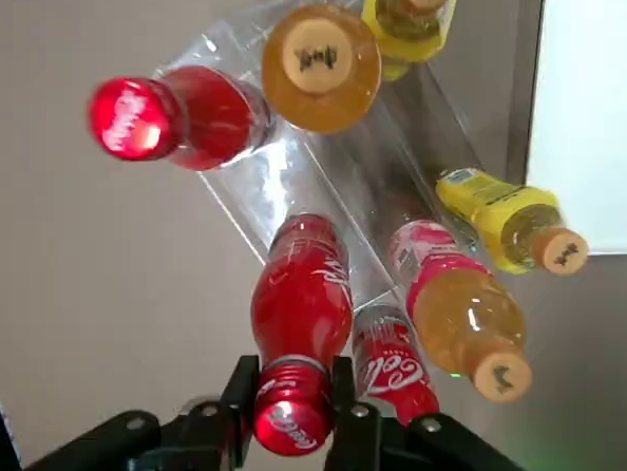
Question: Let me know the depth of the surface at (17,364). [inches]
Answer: 21.6

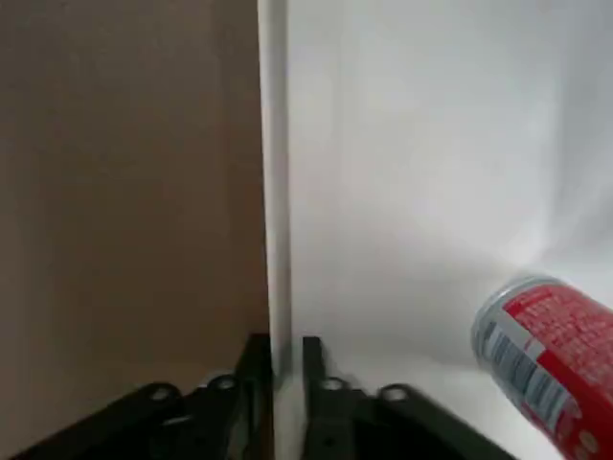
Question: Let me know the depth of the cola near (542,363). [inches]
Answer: 4.5

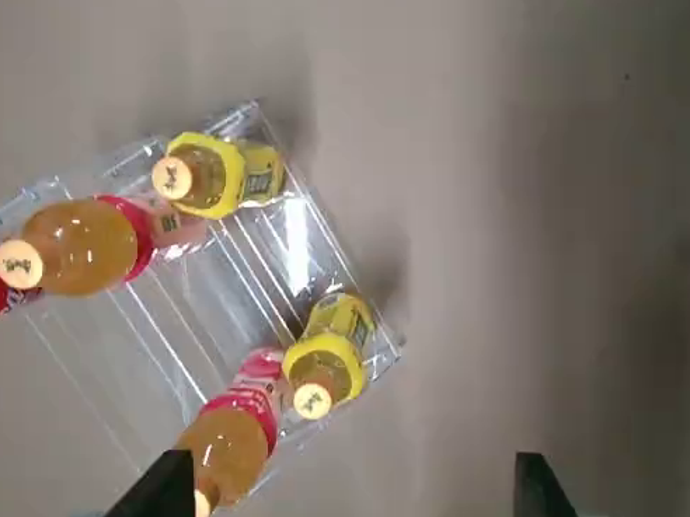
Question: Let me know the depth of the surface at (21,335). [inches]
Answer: 26.1

